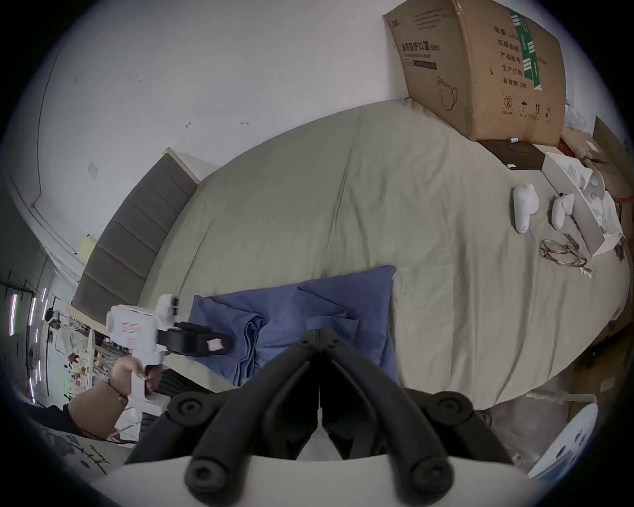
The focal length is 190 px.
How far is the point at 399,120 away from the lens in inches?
21.48

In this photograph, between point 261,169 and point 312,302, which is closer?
point 312,302

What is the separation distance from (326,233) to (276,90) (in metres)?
0.922

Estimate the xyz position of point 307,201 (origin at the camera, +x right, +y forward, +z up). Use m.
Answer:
(-0.023, 0.456, 0.132)

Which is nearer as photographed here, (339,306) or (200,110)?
(339,306)

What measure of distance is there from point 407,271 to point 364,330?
114 mm

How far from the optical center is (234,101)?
0.752 metres

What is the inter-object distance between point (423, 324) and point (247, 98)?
1208 millimetres

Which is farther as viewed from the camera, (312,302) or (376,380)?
(312,302)

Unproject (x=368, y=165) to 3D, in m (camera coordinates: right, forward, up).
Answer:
(0.136, 0.448, 0.233)

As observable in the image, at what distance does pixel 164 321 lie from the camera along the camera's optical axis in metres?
0.238

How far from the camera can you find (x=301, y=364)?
0.075 meters

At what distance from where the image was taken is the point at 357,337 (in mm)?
232

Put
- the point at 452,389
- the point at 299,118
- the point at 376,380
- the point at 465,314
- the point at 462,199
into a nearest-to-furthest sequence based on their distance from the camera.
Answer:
the point at 376,380 < the point at 452,389 < the point at 465,314 < the point at 462,199 < the point at 299,118

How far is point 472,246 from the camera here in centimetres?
24.1

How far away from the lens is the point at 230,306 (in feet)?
1.196

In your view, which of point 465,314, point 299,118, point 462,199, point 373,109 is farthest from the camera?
point 299,118

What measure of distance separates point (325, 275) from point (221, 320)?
239 mm

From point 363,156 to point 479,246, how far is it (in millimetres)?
384

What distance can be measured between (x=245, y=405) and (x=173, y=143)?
153.6cm

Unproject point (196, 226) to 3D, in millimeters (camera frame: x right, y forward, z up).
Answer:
(-519, 698, 117)

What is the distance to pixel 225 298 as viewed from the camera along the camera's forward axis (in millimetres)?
384

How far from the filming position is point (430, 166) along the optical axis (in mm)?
366
